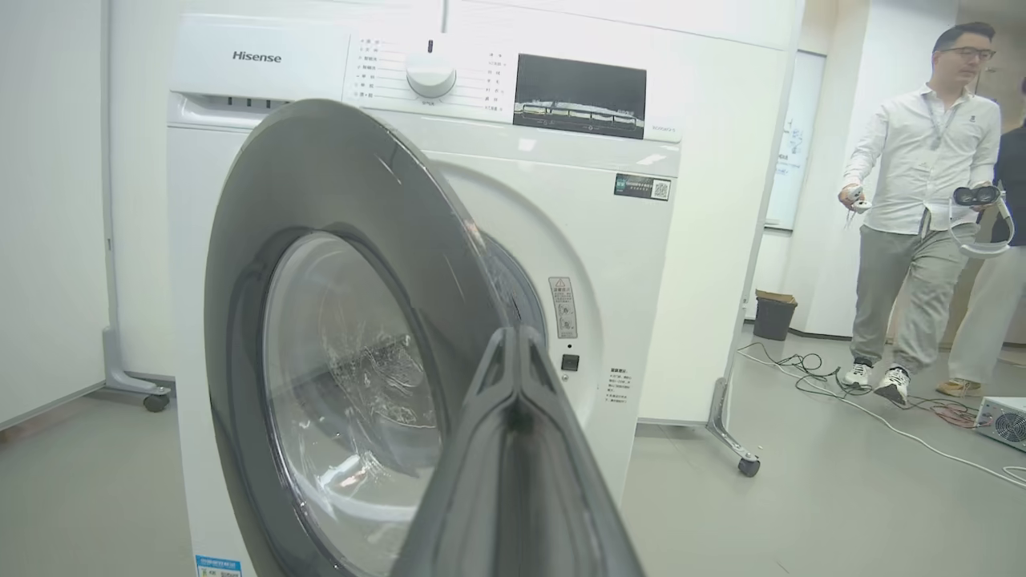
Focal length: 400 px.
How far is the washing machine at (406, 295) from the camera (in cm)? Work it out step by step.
Physical size ≈ 57.7 cm
Opposite edges: (173, 295), (658, 295)
Size in the image = 658 - 173 = 485 px
Distance = focal length × physical size / size in the image = 400 × 57.7 / 485 = 47.6 cm
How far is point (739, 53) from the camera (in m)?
1.05
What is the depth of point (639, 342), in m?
0.49
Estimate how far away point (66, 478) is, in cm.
80.6
